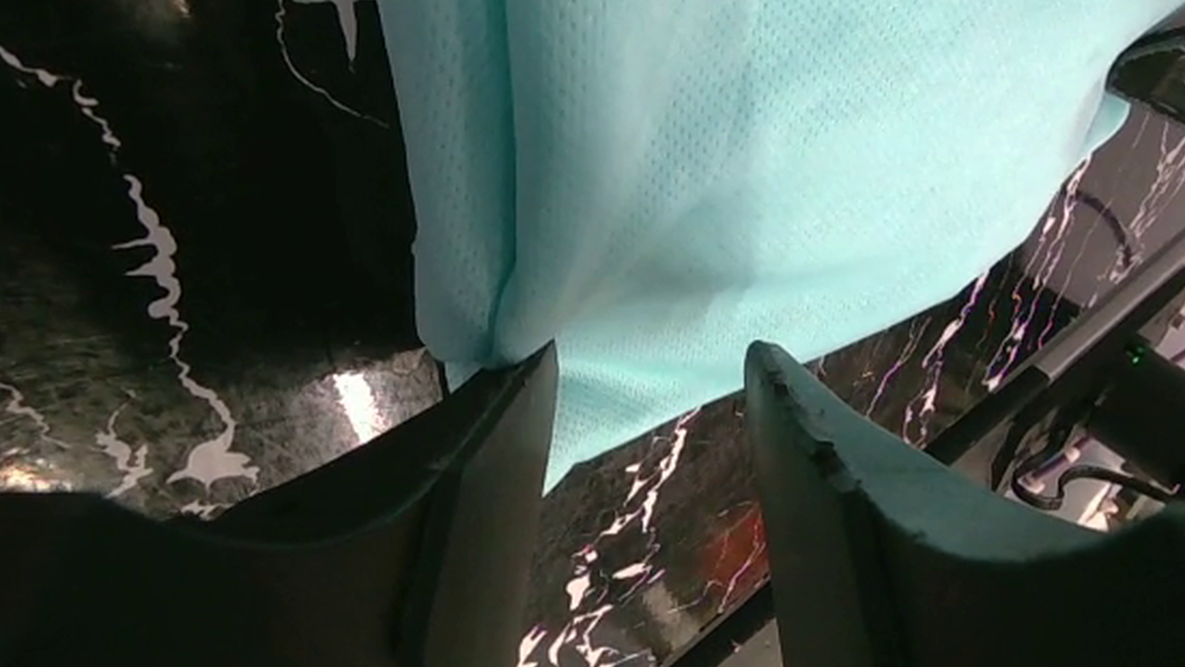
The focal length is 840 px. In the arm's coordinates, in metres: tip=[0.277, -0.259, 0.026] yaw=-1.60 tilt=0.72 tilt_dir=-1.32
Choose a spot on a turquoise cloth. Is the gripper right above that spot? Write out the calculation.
Turquoise cloth: at (760, 11)
Going straight down, the gripper lands at: (632, 349)
Error right in the picture ~ 0.019 m
Error up in the picture ~ 0.061 m
Picture right, in the arm's axes = (cos(yaw), sin(yaw)) = (cos(-1.60), sin(-1.60)) = (-0.029, -1.000)
Picture up, in the arm's axes = (-sin(yaw), cos(yaw)) = (1.000, -0.029)
Move = error right * picture right + error up * picture up = 0.019 * (-0.029, -1.000) + 0.061 * (1.000, -0.029) = (0.060, -0.021) m
New position = tip + move = (0.277, -0.259) + (0.060, -0.021) = (0.337, -0.280) m
Length of the move = sqrt(0.060**2 + (-0.021)**2) = 0.064 m
Lined up (within 0.02 m)? 0.064 >= 0.02, so no
